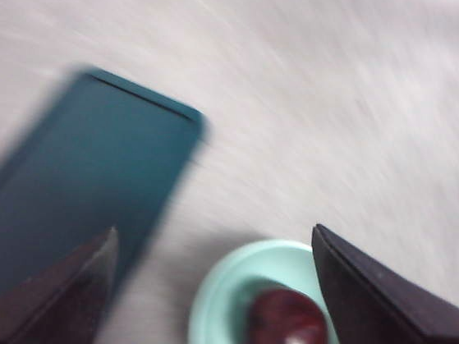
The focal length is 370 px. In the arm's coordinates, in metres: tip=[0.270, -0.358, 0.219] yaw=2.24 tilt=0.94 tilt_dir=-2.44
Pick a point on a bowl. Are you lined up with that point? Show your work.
Bowl: pixel (218, 295)
Where the gripper would land, going straight down: (232, 323)
Error right in the picture ≈ -0.009 m
Error up in the picture ≈ 0.016 m
Picture right, in the arm's axes = (cos(yaw), sin(yaw)) = (cos(2.24), sin(2.24)) = (-0.620, 0.784)
Picture up, in the arm's axes = (-sin(yaw), cos(yaw)) = (-0.784, -0.620)
Move = error right * picture right + error up * picture up = -0.009 * (-0.620, 0.784) + 0.016 * (-0.784, -0.620) = (-0.007, -0.017) m
Goal = tip + move = (0.270, -0.358) + (-0.007, -0.017) = (0.263, -0.375) m
Distance to move = sqrt((-0.007)^2 + (-0.017)^2) = 0.018 m
Lined up (within 0.02 m)? 0.018 < 0.02, so yes
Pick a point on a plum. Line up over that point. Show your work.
Plum: pixel (286, 318)
Where the gripper would land, going straight down: (232, 323)
Error right in the picture ≈ 0.037 m
Error up in the picture ≈ -0.002 m
Picture right, in the arm's axes = (cos(yaw), sin(yaw)) = (cos(2.24), sin(2.24)) = (-0.620, 0.784)
Picture up, in the arm's axes = (-sin(yaw), cos(yaw)) = (-0.784, -0.620)
Move = error right * picture right + error up * picture up = 0.037 * (-0.620, 0.784) + (-0.002) * (-0.784, -0.620) = (-0.021, 0.030) m
Goal = tip + move = (0.270, -0.358) + (-0.021, 0.030) = (0.249, -0.328) m
Distance to move = sqrt((-0.021)^2 + 0.030^2) = 0.037 m
Lined up before the move (within 0.02 m)? 0.037 >= 0.02, so no
